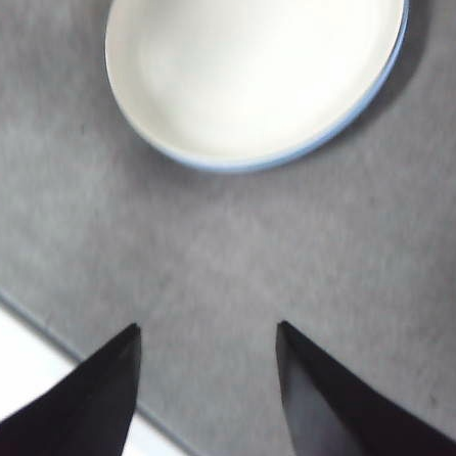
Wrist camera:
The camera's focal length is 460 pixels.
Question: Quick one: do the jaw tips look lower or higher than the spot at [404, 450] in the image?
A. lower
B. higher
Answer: B. higher

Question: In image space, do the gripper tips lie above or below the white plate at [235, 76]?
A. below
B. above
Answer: A. below

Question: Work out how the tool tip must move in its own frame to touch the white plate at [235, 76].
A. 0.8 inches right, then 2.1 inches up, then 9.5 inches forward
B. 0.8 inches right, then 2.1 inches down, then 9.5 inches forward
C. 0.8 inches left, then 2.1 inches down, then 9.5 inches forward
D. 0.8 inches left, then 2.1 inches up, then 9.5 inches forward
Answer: A. 0.8 inches right, then 2.1 inches up, then 9.5 inches forward

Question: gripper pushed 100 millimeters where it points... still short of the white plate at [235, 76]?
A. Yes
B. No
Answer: A. Yes

